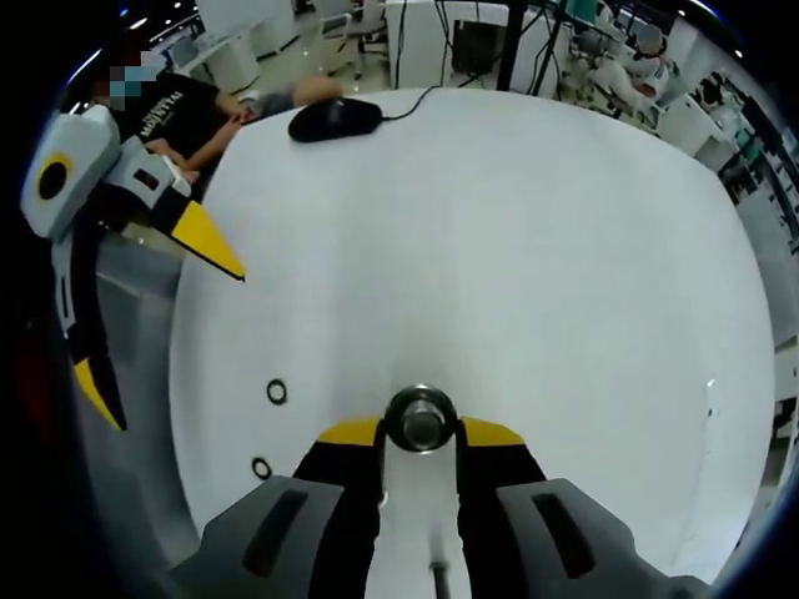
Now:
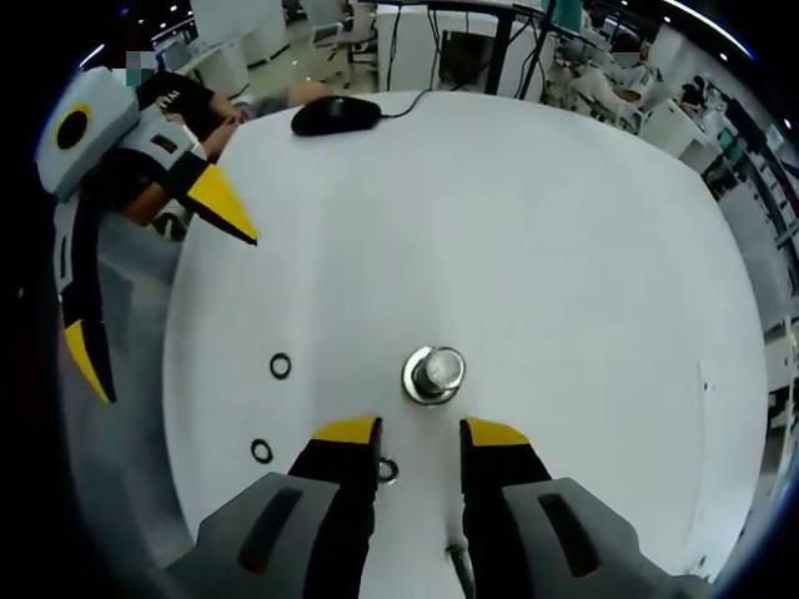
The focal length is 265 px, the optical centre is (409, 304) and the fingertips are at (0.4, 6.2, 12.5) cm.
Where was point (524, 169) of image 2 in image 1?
[536, 176]
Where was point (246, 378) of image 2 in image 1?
[246, 401]
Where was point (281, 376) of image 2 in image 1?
[278, 401]
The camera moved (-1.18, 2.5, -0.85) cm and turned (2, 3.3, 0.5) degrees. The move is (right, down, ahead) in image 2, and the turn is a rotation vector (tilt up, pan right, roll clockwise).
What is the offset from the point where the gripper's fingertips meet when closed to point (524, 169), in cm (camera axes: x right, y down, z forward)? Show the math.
Match in image 1: (536, 176)
Lens distortion: too large to triangulate
Depth by eye: about 23.9 cm
Right of the camera: about 12.5 cm
Down from the camera: about -14.6 cm
From the fingertips = (right, down, depth) - fingertips = (12.5, -14.6, 23.9) - (0.4, 6.2, 12.5) = (12.1, -20.8, 11.4) cm
Between the fingers? no
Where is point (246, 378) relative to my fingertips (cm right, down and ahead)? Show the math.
Match in image 1: (246, 401)
Lens distortion: too large to triangulate
Depth by eye: about 16.2 cm
Right of the camera: about -11.9 cm
Down from the camera: about 5.4 cm
From the fingertips = (right, down, depth) - fingertips = (-11.9, 5.4, 16.2) - (0.4, 6.2, 12.5) = (-12.3, -0.8, 3.7) cm
Between the fingers? no
